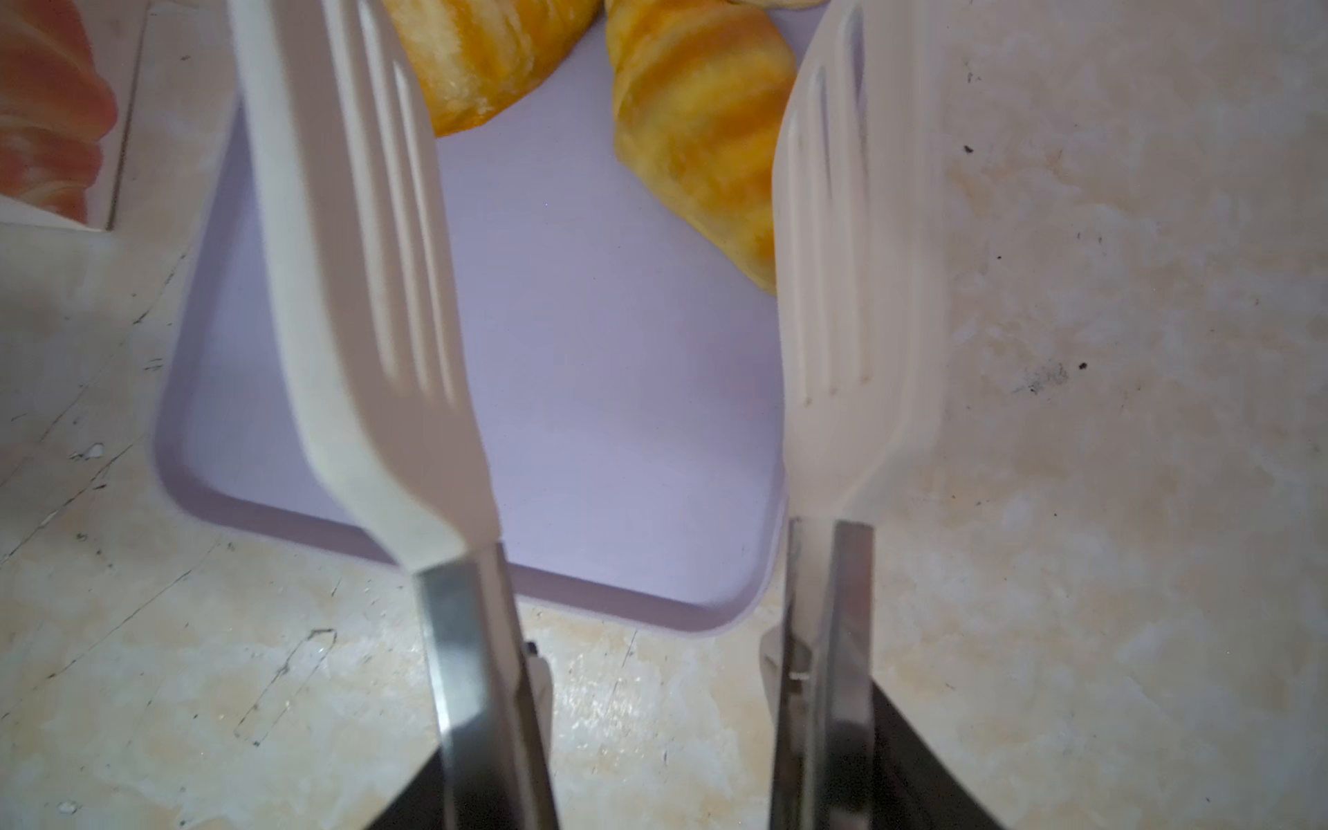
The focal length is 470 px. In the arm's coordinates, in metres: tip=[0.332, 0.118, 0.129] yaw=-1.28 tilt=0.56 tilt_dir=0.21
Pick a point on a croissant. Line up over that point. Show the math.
Croissant: at (703, 61)
Spot straight below the gripper: (655, 552)
Gap right in the picture ~ 0.017 m
Gap up in the picture ~ 0.175 m
Picture right, in the arm's axes = (cos(yaw), sin(yaw)) = (cos(-1.28), sin(-1.28)) = (0.287, -0.958)
Picture up, in the arm's axes = (-sin(yaw), cos(yaw)) = (0.958, 0.287)
Move = gap right * picture right + gap up * picture up = 0.017 * (0.287, -0.958) + 0.175 * (0.958, 0.287) = (0.173, 0.034) m
Goal = tip + move = (0.332, 0.118) + (0.173, 0.034) = (0.505, 0.152) m
Distance to move = sqrt(0.173**2 + 0.034**2) = 0.176 m
Lined up before the move (within 0.02 m)? 0.176 >= 0.02, so no
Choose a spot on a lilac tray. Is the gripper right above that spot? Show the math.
Lilac tray: at (620, 335)
Spot straight below the gripper: (655, 552)
Gap right in the picture ~ -0.015 m
Gap up in the picture ~ 0.091 m
Picture right, in the arm's axes = (cos(yaw), sin(yaw)) = (cos(-1.28), sin(-1.28)) = (0.287, -0.958)
Picture up, in the arm's axes = (-sin(yaw), cos(yaw)) = (0.958, 0.287)
Move = gap right * picture right + gap up * picture up = -0.015 * (0.287, -0.958) + 0.091 * (0.958, 0.287) = (0.083, 0.040) m
Goal = tip + move = (0.332, 0.118) + (0.083, 0.040) = (0.415, 0.158) m
Distance to move = sqrt(0.083**2 + 0.040**2) = 0.092 m
Lined up (within 0.02 m)? 0.092 >= 0.02, so no
